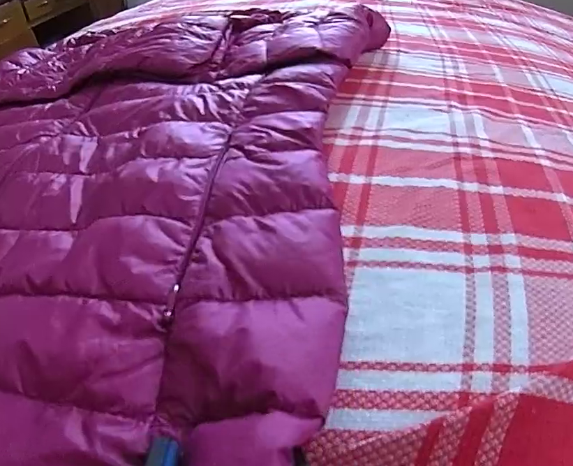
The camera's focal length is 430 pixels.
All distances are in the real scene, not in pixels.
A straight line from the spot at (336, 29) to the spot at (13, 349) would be 12.9 inches long.
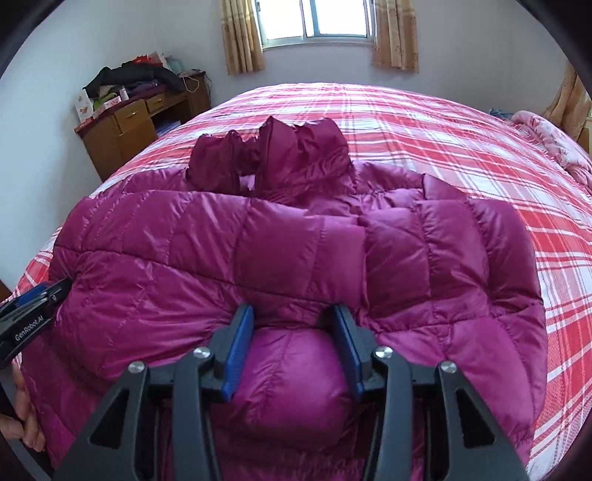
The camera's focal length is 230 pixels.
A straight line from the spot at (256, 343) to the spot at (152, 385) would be 2.3 inches long.
